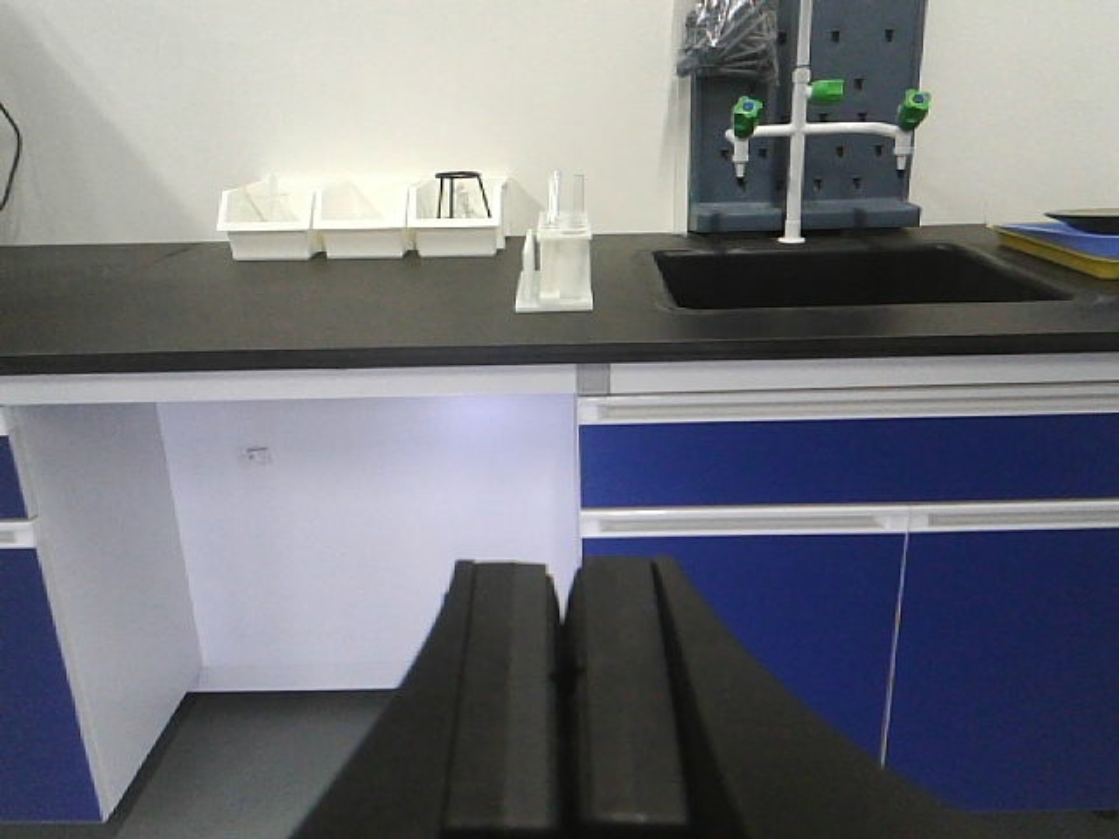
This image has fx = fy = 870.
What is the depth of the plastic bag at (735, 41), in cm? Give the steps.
Physical span ≈ 15.2 cm
Endpoints: (684, 41), (775, 41)
Span in the image = 775 − 684 = 91 px
Depth = focal length × physical span ÷ span in the image = 870 × 15.2 ÷ 91 = 145.3 cm
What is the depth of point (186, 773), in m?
1.343
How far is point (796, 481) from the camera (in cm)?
101.9
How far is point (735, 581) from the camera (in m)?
1.056
